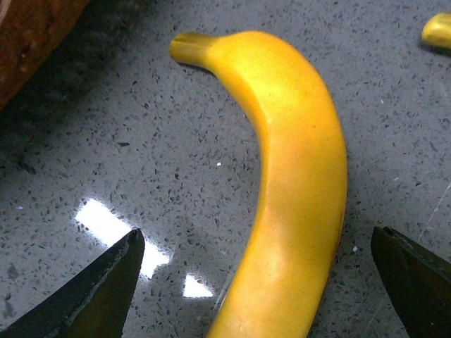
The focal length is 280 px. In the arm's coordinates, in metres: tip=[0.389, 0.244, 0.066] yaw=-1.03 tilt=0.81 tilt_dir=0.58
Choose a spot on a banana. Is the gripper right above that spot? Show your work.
Banana: at (296, 154)
Where the gripper would land: (247, 237)
Gap right in the picture ≈ 0.020 m
Gap up in the picture ≈ 0.031 m
Picture right, in the arm's axes = (cos(yaw), sin(yaw)) = (cos(-1.03), sin(-1.03)) = (0.515, -0.857)
Picture up, in the arm's axes = (-sin(yaw), cos(yaw)) = (0.857, 0.515)
Move = gap right × picture right + gap up × picture up = 0.020 × (0.515, -0.857) + 0.031 × (0.857, 0.515) = (0.037, -0.001) m
Goal = tip + move = (0.389, 0.244) + (0.037, -0.001) = (0.426, 0.243) m
Distance to move = √(0.037² + (-0.001)²) = 0.037 m
Lined up (within 0.02 m)? 0.037 ≥ 0.02, so no
